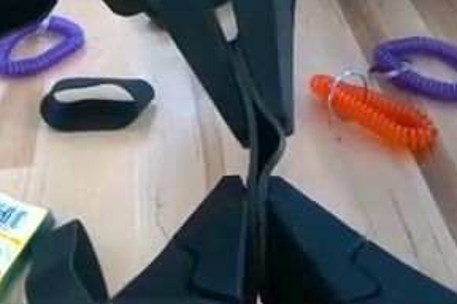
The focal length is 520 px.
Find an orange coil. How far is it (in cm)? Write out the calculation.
Position in the image: (400, 124)
Edges: (311, 87), (435, 140)
Size in the image = sqrt((435 - 311)^2 + (140 - 87)^2) = 135 px
Actual size: about 6.3 cm
Depth = focal length * actual size / size in the image = 520 * 6.3 / 135 = 24.3 cm
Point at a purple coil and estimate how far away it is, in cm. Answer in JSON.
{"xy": [27, 67], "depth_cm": 29.6}
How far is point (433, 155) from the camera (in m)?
0.240
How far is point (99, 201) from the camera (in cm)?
23.7
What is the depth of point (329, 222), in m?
0.081
